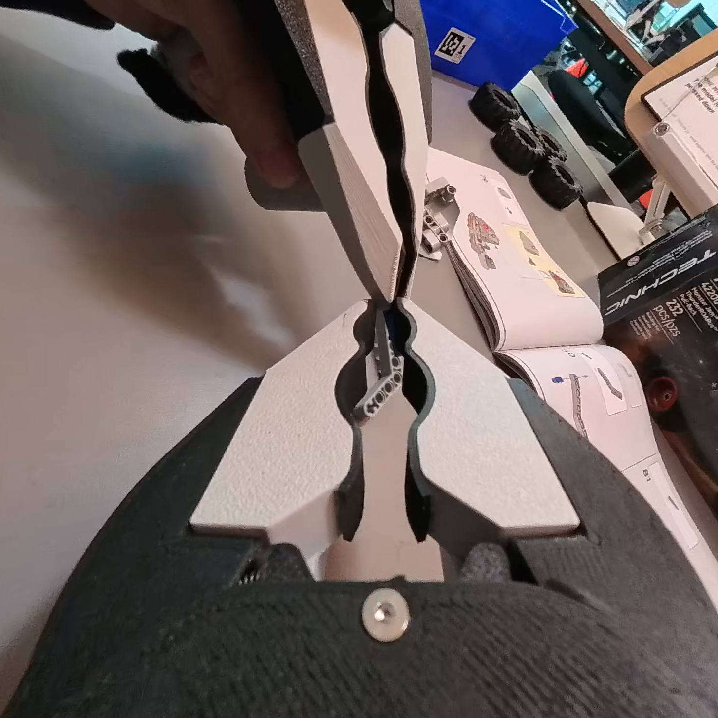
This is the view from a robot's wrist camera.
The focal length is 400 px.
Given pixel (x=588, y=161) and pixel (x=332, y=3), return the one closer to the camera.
It's pixel (x=332, y=3).
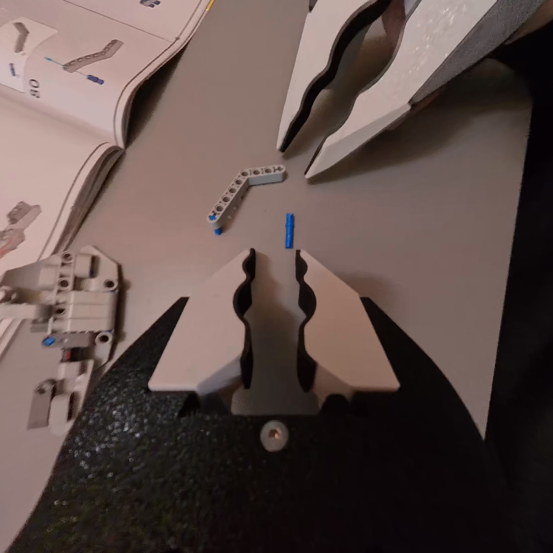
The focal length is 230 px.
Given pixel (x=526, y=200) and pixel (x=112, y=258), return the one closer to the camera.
It's pixel (x=112, y=258).
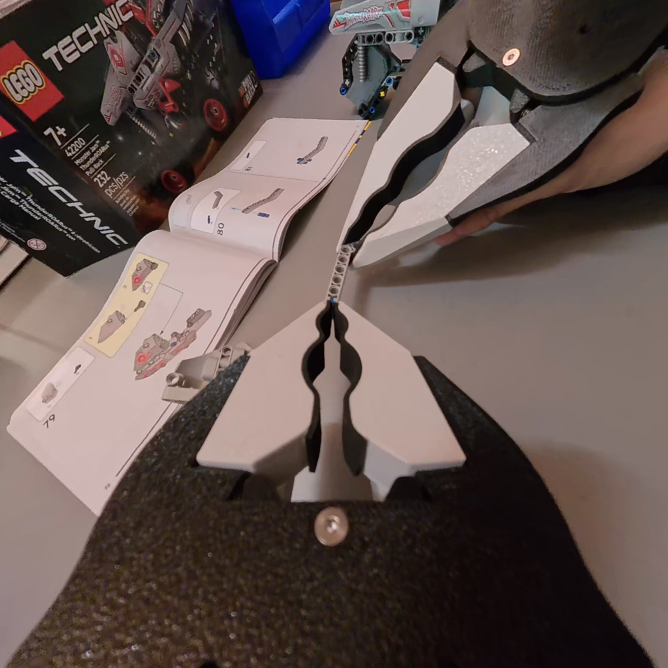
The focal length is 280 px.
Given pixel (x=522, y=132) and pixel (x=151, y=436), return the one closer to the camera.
It's pixel (x=522, y=132).
